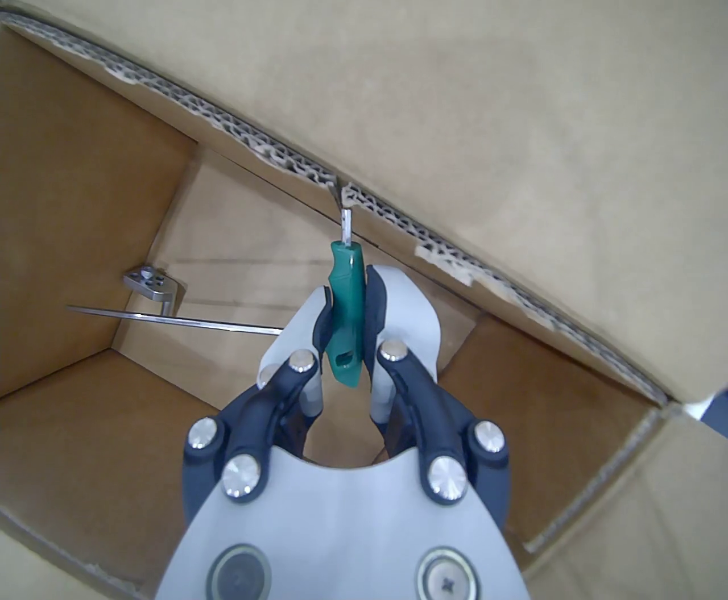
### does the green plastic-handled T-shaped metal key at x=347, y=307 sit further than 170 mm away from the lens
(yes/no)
no

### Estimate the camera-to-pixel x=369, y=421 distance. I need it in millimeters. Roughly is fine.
268

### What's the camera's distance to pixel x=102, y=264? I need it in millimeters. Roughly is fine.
203

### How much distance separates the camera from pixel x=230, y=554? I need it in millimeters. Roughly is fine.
47

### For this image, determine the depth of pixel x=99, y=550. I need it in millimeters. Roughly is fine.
133

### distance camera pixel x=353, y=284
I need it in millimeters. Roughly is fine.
117

